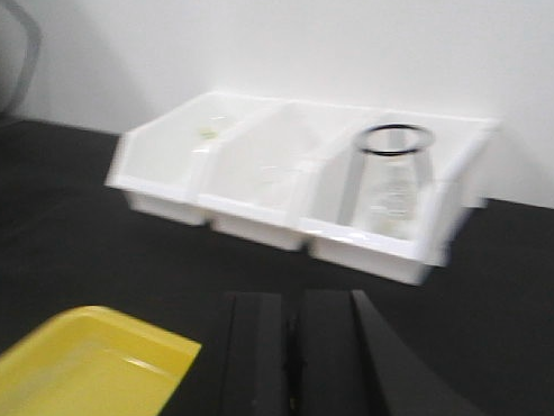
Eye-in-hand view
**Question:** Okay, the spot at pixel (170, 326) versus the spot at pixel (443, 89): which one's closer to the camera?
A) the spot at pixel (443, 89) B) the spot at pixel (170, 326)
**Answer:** B

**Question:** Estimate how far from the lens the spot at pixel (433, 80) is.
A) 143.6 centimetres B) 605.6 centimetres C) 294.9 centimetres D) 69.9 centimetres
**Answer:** D

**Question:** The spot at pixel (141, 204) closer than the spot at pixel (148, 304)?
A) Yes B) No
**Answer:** B

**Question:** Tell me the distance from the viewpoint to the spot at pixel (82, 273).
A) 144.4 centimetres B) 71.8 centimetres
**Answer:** B

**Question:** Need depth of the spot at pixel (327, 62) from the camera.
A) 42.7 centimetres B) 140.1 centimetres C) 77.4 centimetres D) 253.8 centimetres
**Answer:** C

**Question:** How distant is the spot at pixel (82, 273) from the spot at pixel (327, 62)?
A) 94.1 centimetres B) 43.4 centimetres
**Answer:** B

